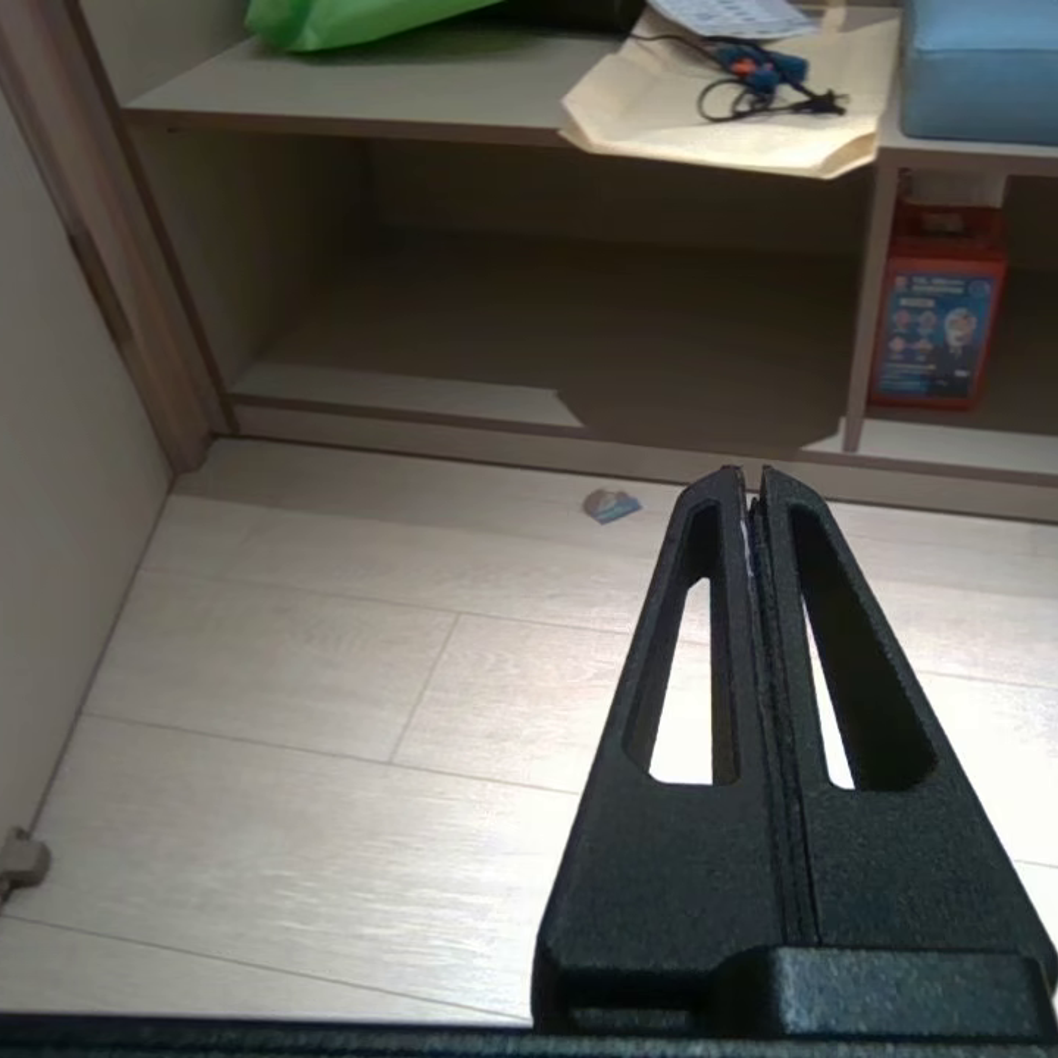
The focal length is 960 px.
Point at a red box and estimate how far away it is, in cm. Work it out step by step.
Pixel: (945, 274)
Edges: (925, 405), (954, 206)
Apparent size = √((954 - 925)² + (405 - 206)²) = 201 px
Real size ≈ 23.1 cm
Depth = focal length · real size / apparent size = 960 · 23.1 / 201 = 110.3 cm
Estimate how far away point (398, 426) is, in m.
1.191
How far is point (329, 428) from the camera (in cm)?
121.3
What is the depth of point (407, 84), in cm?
101.2
